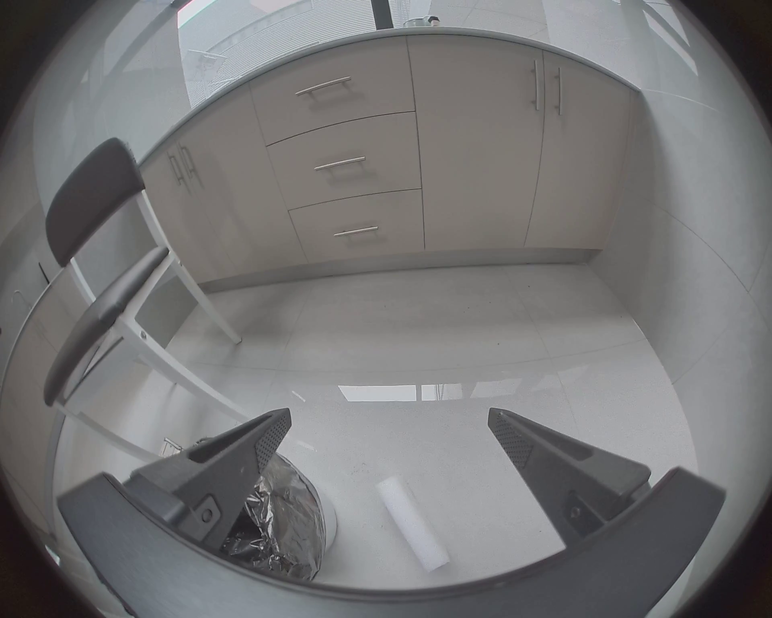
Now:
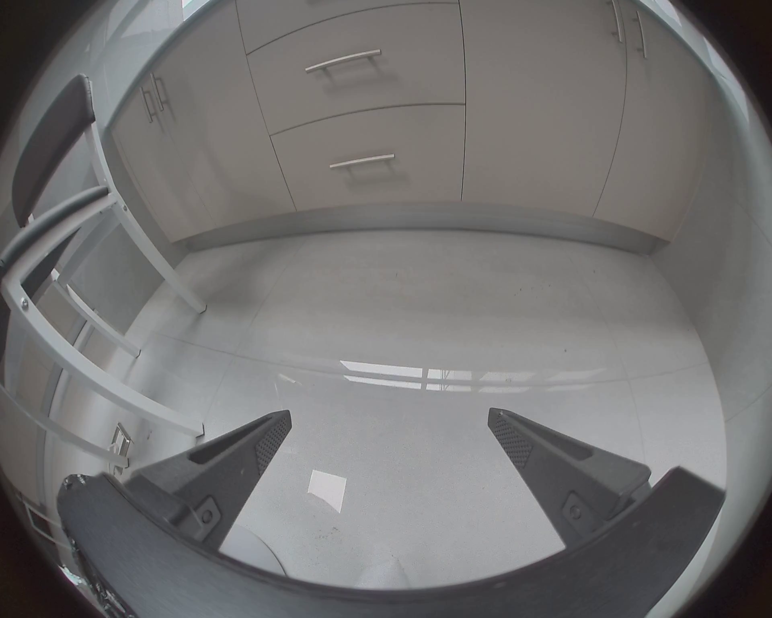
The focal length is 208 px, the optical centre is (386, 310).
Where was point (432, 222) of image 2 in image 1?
[406, 265]
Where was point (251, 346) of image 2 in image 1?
[289, 362]
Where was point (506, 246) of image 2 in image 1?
[460, 277]
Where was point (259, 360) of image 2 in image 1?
[298, 370]
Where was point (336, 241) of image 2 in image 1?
[338, 283]
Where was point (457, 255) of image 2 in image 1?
[425, 289]
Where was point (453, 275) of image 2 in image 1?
[422, 303]
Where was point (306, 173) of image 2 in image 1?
[316, 237]
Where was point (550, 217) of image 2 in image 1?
[492, 252]
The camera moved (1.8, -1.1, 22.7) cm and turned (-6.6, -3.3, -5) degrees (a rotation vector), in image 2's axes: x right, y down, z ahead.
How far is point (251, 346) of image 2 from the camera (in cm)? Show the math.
In image 1: (289, 362)
Lens distortion: too large to triangulate
Estimated depth ≈ 38.8 cm
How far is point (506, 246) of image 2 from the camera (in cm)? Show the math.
In image 1: (460, 277)
Lens distortion: too large to triangulate
Estimated depth ≈ 49.2 cm
